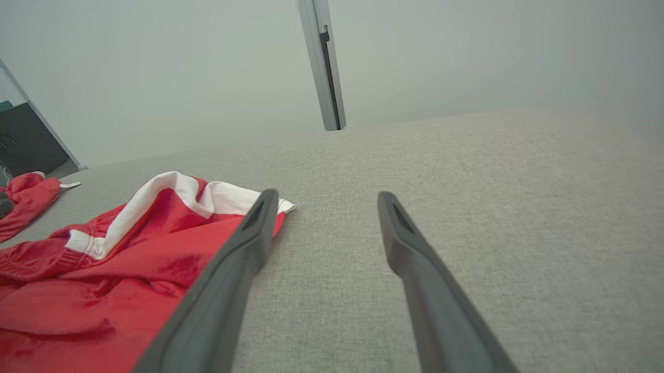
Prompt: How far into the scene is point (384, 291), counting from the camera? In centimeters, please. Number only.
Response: 17.1

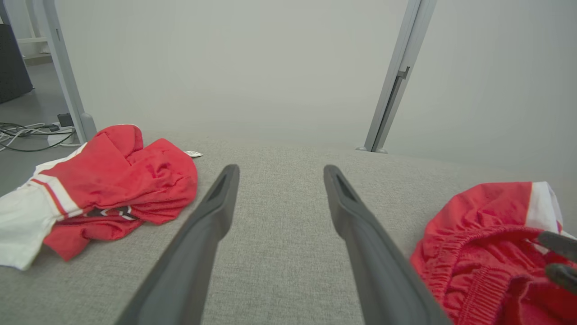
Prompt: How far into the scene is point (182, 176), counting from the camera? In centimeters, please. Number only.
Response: 24.4

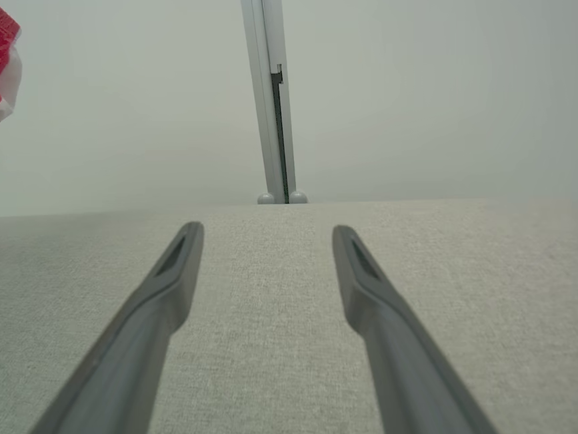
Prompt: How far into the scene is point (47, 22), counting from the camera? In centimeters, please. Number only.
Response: 58.2

